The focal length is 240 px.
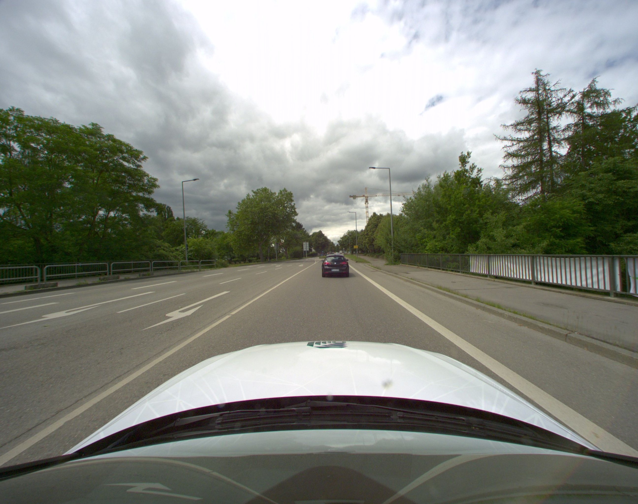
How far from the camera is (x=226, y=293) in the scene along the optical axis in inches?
382

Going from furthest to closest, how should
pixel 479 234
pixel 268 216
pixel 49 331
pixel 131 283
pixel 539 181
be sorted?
pixel 268 216 > pixel 539 181 > pixel 479 234 > pixel 131 283 > pixel 49 331

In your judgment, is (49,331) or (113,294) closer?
(49,331)

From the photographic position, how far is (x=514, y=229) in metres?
13.2

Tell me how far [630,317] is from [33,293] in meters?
18.6

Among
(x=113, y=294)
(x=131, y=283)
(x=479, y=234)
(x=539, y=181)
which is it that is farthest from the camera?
(x=539, y=181)

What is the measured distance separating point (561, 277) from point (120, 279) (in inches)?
816

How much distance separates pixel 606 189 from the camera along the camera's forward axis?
44.3 ft

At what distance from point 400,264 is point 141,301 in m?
20.2

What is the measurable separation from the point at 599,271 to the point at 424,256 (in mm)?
11221

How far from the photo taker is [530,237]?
46.0 feet

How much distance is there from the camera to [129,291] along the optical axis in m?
10.7

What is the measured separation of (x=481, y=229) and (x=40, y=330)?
20.0 meters

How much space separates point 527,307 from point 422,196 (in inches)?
651

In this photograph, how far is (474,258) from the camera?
11314mm

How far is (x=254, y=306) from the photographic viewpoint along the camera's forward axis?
710cm

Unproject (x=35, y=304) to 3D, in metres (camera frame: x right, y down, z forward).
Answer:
(-9.66, 1.78, 8.01)

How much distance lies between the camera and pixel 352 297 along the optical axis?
823 centimetres

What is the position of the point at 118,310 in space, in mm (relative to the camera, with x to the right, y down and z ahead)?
(-5912, 1704, 6889)

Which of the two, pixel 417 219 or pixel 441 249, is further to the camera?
pixel 417 219

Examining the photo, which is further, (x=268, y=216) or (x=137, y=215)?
(x=268, y=216)

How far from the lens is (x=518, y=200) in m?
22.4

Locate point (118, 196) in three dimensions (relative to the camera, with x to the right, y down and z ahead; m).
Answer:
(-17.95, -4.67, 20.93)
